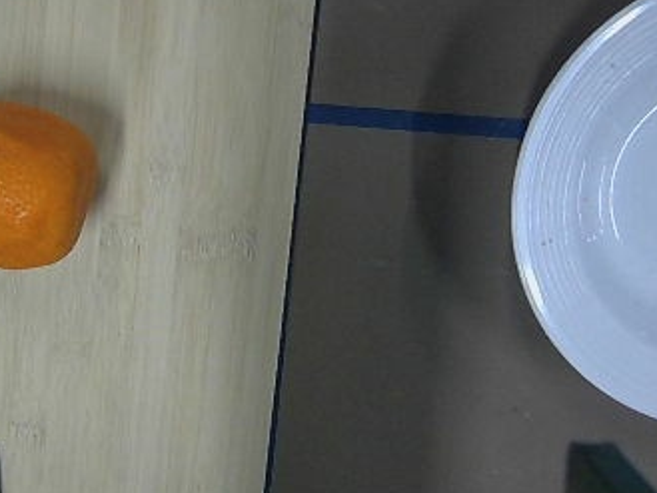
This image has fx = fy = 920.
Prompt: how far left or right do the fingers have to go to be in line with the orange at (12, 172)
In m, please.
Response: 0.093 m to the left

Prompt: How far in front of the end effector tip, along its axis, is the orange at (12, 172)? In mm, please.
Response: 232 mm

